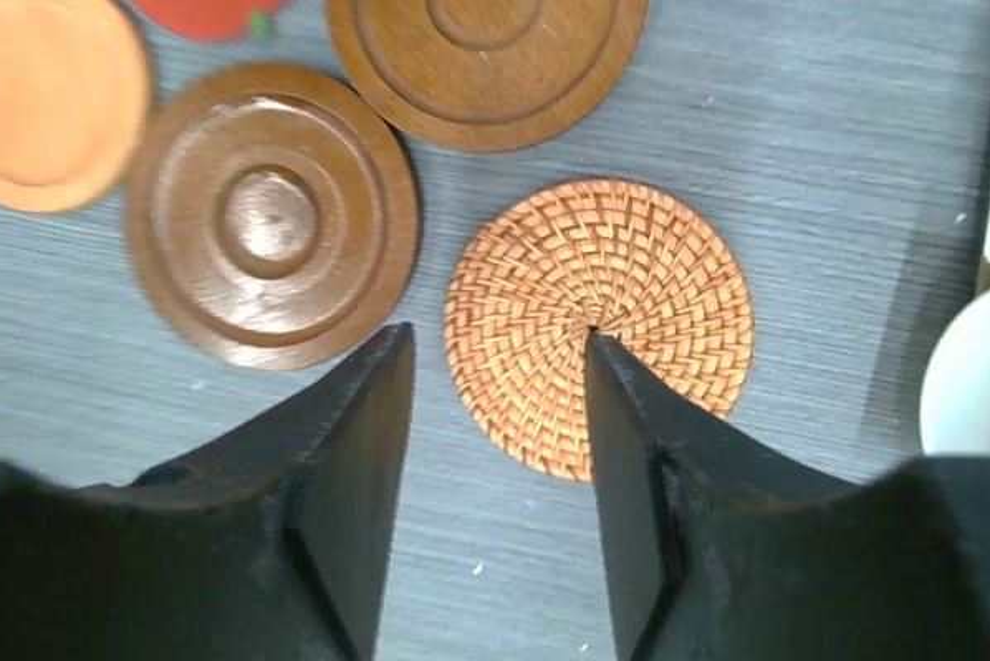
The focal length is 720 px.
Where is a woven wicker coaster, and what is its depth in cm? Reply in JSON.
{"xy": [603, 259], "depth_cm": 24.8}
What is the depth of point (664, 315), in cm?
24.9
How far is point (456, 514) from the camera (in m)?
0.27
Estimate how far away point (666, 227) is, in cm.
24.5
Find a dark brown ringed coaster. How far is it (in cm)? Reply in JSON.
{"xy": [272, 214], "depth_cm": 25.7}
